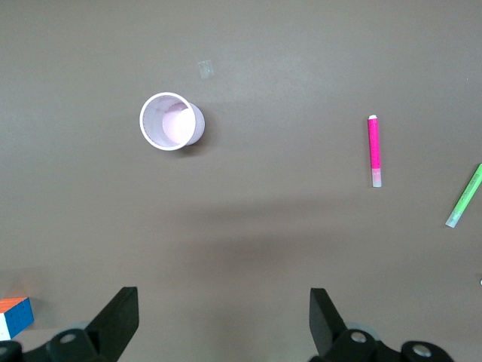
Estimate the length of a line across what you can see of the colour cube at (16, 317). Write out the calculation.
Physical size: about 7.6 cm
Opposite edges: (16, 297), (16, 335)
Size in the image = 335 - 297 = 38 px
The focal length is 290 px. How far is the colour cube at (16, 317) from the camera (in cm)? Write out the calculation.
Depth = focal length * physical size / size in the image = 290 * 7.6 / 38 = 58.0 cm
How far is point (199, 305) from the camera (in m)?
0.615
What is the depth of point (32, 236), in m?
0.615
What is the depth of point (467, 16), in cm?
49.2
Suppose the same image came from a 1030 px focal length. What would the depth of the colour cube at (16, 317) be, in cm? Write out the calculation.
Depth = focal length * physical size / size in the image = 1030 * 7.6 / 38 = 206.0 cm
